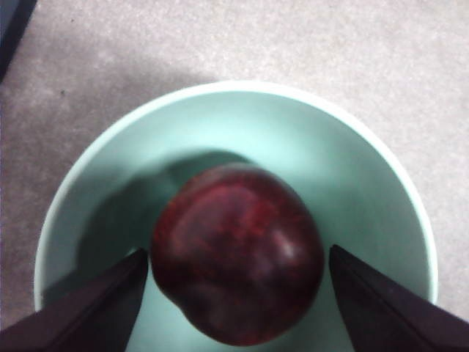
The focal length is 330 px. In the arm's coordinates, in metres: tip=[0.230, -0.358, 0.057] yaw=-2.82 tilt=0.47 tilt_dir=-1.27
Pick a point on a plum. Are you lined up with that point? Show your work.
Plum: at (238, 253)
Going straight down, the gripper lands at: (242, 256)
Gap right in the picture: about -0.002 m
Gap up in the picture: about 0.005 m
Picture right, in the arm's axes = (cos(yaw), sin(yaw)) = (cos(-2.82), sin(-2.82)) = (-0.949, -0.316)
Picture up, in the arm's axes = (-sin(yaw), cos(yaw)) = (0.316, -0.949)
Move = gap right * picture right + gap up * picture up = -0.002 * (-0.949, -0.316) + 0.005 * (0.316, -0.949) = (0.003, -0.004) m
Goal = tip + move = (0.230, -0.358) + (0.003, -0.004) = (0.233, -0.362) m
Distance to move = sqrt(0.003^2 + (-0.004)^2) = 0.005 m
Lined up (within 0.02 m)? 0.005 < 0.02, so yes
